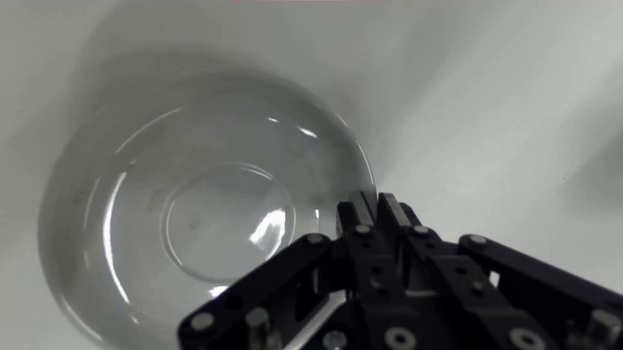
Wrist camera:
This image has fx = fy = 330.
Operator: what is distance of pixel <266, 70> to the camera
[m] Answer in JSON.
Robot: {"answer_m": 0.163}
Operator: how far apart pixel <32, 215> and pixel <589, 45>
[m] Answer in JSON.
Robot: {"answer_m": 0.299}
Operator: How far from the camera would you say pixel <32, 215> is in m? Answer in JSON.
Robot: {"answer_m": 0.171}
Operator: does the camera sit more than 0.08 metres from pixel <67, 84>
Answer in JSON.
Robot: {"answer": true}
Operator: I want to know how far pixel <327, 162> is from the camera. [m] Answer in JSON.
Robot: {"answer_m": 0.181}
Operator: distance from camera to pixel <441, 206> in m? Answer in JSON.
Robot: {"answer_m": 0.188}
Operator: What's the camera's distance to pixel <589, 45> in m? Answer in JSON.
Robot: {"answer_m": 0.172}
